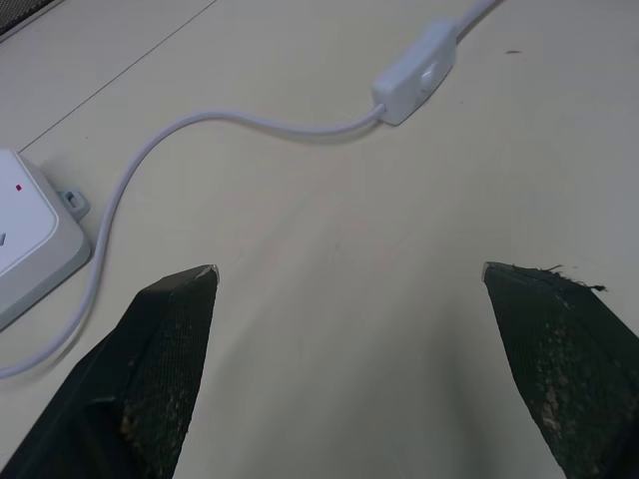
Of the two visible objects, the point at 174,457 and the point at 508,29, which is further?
the point at 508,29

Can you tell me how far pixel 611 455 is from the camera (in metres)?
0.060

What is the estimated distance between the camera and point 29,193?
0.651ft

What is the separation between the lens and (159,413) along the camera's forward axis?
0.215 feet

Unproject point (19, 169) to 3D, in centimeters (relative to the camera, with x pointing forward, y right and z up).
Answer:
(20.9, -16.2, 3.9)

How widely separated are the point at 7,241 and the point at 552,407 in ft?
0.735

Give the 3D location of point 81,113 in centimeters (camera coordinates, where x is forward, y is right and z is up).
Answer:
(27.0, -16.5, 8.9)

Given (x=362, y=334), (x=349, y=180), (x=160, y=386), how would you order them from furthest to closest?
(x=349, y=180), (x=362, y=334), (x=160, y=386)

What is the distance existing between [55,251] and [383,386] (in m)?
0.167

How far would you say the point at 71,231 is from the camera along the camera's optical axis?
19.6 centimetres

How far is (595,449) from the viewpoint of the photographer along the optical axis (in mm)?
63

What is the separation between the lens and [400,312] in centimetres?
15.1

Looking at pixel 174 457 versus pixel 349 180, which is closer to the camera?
pixel 174 457

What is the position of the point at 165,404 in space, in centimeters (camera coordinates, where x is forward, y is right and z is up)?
(6.8, -2.7, -2.8)

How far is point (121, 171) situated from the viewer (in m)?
0.230

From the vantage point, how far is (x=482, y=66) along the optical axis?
210 millimetres

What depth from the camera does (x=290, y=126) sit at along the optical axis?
215 mm

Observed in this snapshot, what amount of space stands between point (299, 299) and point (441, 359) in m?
0.061

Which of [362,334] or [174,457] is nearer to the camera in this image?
[174,457]

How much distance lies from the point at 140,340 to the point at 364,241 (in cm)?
12.0

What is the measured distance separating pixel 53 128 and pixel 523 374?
0.311m

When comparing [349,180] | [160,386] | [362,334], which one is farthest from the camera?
[349,180]

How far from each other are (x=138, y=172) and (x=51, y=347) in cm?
10.3
